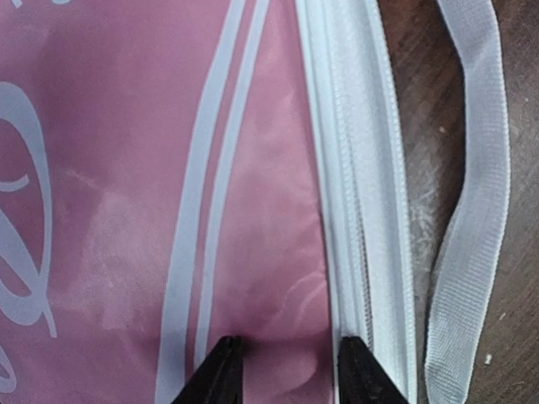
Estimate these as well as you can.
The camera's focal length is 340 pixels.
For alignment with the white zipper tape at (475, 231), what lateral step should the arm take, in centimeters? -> Looks like 5 cm to the right.
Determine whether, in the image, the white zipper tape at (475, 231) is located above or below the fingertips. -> The white zipper tape at (475, 231) appears above the fingertips in the image.
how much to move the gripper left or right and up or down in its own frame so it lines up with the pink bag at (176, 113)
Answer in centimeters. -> It's 3 cm to the left and 7 cm up in the gripper's frame.
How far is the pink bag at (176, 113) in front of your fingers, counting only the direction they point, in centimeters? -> Something like 2 cm.
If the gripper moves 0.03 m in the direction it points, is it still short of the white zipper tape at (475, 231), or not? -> no
